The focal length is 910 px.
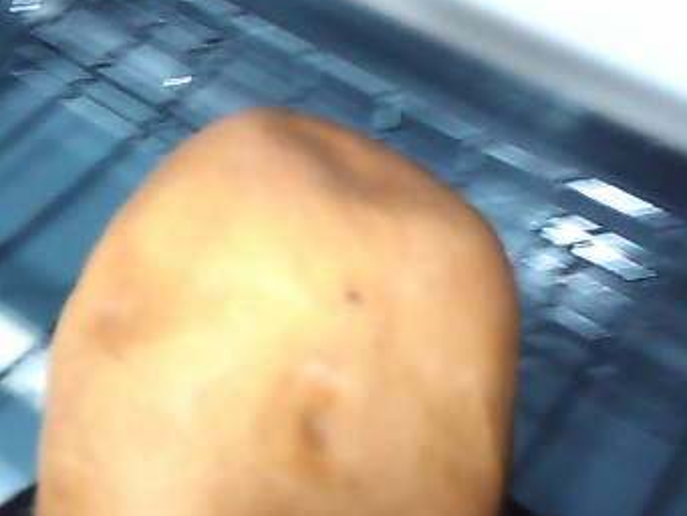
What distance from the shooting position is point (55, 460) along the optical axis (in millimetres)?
97

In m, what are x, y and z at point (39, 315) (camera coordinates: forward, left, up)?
(0.234, 0.080, -0.015)

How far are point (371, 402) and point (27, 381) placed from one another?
15.1cm

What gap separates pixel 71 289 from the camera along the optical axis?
242 mm

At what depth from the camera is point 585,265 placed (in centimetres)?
29.3

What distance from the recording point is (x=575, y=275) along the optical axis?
292 mm

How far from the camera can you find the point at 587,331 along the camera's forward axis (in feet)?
0.915

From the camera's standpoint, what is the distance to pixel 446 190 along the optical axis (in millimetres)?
117

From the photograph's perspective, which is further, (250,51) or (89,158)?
(250,51)

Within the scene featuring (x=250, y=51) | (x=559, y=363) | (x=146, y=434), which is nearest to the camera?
(x=146, y=434)

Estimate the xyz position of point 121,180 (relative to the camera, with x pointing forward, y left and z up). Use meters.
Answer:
(0.270, 0.066, 0.023)

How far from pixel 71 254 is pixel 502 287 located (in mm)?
169

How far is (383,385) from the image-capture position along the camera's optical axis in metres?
0.093

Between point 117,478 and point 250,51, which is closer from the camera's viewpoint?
point 117,478

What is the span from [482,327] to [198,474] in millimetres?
36

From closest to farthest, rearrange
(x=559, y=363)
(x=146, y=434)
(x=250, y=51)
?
1. (x=146, y=434)
2. (x=559, y=363)
3. (x=250, y=51)

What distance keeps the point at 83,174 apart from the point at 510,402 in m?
0.195

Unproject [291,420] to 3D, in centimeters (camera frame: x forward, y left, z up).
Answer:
(8.9, 0.5, -1.6)

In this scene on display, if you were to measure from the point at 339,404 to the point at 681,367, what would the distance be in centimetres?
20.7

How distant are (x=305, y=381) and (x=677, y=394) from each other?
205 mm

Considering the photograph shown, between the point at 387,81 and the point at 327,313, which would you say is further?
the point at 387,81

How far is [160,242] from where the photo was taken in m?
0.097

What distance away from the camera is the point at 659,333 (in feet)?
0.914
